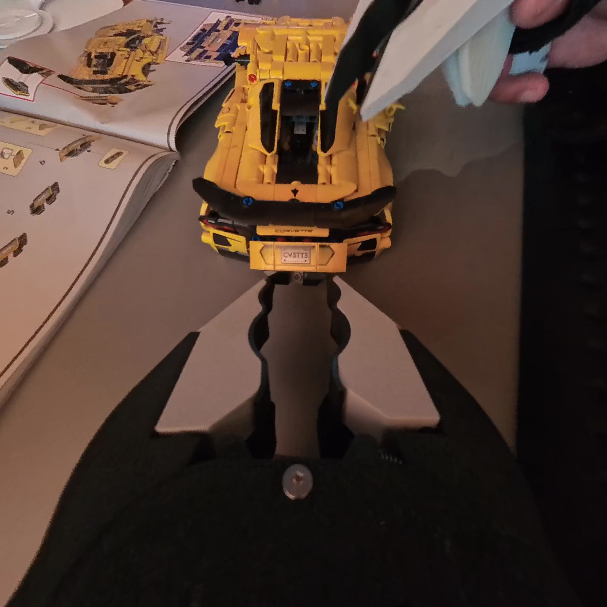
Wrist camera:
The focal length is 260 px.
- closest to lens, the spot at (x=303, y=108) or the spot at (x=165, y=60): The spot at (x=303, y=108)
- distance the spot at (x=443, y=136) to the spot at (x=303, y=108): 0.154 meters
- the spot at (x=443, y=136) vs the spot at (x=539, y=248) farther: The spot at (x=443, y=136)
- front-most of the spot at (x=286, y=333), the spot at (x=336, y=279): The spot at (x=336, y=279)
- the spot at (x=103, y=344) camera distance: 0.162 meters
- the spot at (x=103, y=344)–the spot at (x=539, y=248) distance: 0.295 meters
- the spot at (x=286, y=333) ↔ the spot at (x=165, y=60) distance: 0.335 meters
